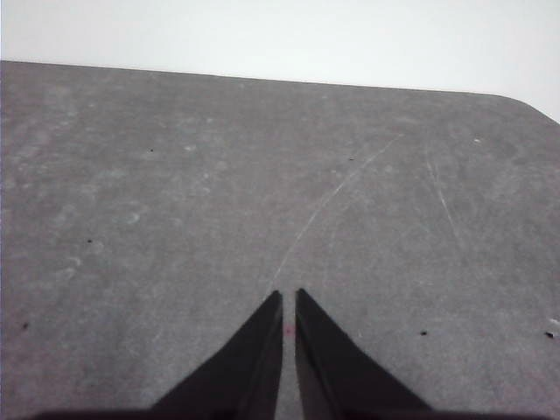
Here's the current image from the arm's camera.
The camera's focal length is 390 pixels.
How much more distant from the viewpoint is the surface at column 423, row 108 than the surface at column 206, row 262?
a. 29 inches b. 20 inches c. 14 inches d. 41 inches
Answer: c. 14 inches
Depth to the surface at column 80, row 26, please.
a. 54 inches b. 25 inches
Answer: b. 25 inches
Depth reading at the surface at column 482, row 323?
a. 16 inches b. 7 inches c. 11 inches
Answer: c. 11 inches
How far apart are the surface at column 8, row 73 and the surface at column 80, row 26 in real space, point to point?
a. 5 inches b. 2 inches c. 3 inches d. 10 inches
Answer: a. 5 inches
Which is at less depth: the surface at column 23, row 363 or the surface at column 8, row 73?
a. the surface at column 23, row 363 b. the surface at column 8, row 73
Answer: a. the surface at column 23, row 363
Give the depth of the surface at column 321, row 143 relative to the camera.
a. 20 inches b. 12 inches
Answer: a. 20 inches
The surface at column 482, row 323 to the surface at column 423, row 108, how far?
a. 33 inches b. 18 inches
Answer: b. 18 inches
